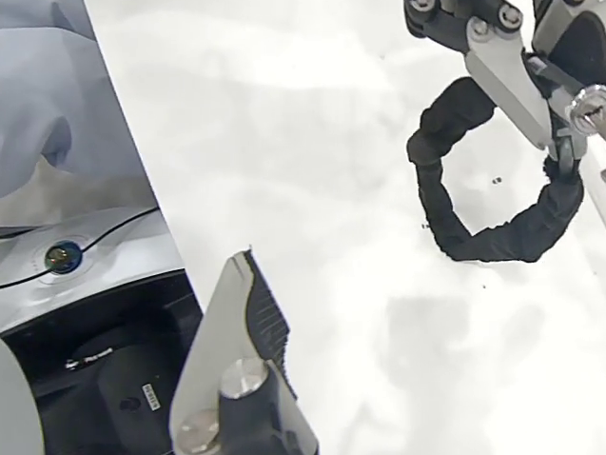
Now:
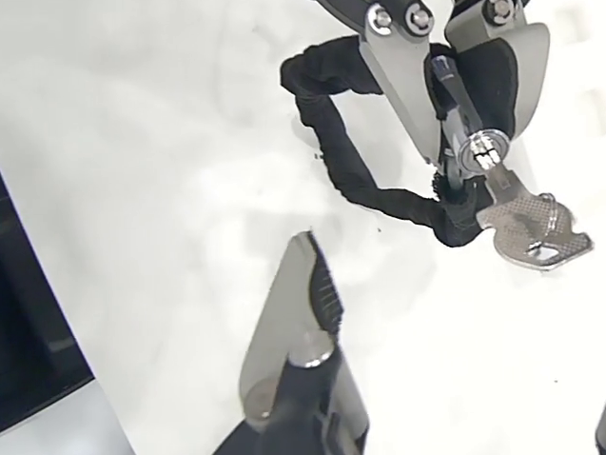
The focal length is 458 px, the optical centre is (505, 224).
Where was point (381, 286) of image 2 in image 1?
[495, 340]
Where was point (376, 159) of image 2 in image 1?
[480, 222]
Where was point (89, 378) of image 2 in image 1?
hidden
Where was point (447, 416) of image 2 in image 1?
out of view
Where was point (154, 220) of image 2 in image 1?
[304, 294]
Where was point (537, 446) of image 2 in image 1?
out of view
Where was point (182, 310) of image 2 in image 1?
[327, 371]
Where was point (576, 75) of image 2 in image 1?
out of view
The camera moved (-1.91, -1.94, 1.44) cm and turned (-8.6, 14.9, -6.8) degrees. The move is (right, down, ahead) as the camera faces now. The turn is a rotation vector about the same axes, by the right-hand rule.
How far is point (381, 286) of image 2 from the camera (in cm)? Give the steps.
In image 1: (495, 340)
Lens distortion: small
Without the rotation = (495, 340) rotated by (8.6, -14.9, 6.8) degrees = (364, 263)
Parallax in y = 263 − 286 = -23 px
Pixels from centre = 263 − 224 = 39 px
Depth = (focal length × move down − pixels from centre × move ahead) / parallax = (458 × (-1.94) − 39 × 1.44) / (-23) = (-888.52 − 56.16) / (-23) = -944.68 / (-23) = 41.1 cm
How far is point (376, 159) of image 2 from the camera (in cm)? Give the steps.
In image 1: (480, 222)
Lens distortion: small
Without the rotation = (480, 222) rotated by (8.6, -14.9, 6.8) degrees = (360, 140)
Parallax in y = 140 − 159 = -19 px
Pixels from centre = 140 − 224 = -84 px
Depth = (focal length × move down − pixels from centre × move ahead) / parallax = (458 × (-1.94) − (-84) × 1.44) / (-19) = (-888.52 − (-120.96)) / (-19) = -767.56 / (-19) = 40.4 cm
